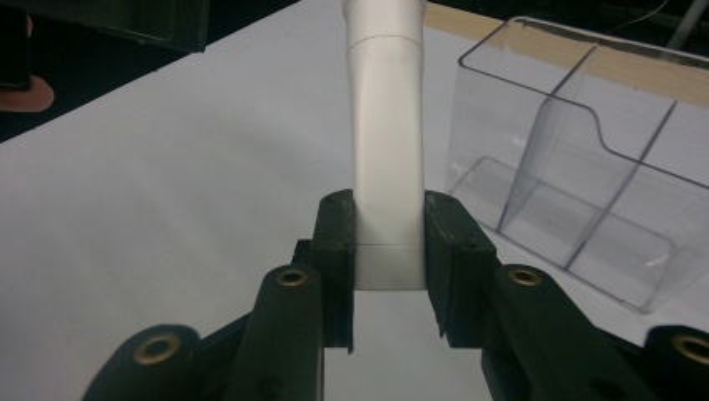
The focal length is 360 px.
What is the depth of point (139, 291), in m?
0.219
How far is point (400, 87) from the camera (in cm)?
8.6
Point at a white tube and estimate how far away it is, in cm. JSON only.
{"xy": [385, 20], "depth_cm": 8.7}
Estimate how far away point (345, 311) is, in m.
0.072
